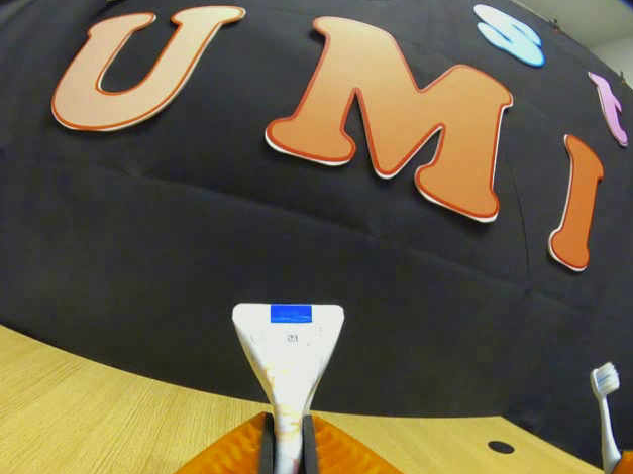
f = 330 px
A string stretched from pixel column 51, row 223 to pixel column 167, row 444 would measure 42.0 cm.
Given pixel column 485, row 369 and pixel column 163, row 391, the farther one from the lens is pixel column 485, row 369.
The camera is separated from pixel column 205, row 305 by 44.1 cm.
Seen from the camera, pixel column 225, row 220 lies further off than pixel column 167, row 444 by about 16.4 cm.
In this image, the depth of pixel column 442, row 188 is roughly 48.5 cm.
The depth of pixel column 51, row 223 is 39.3 cm.
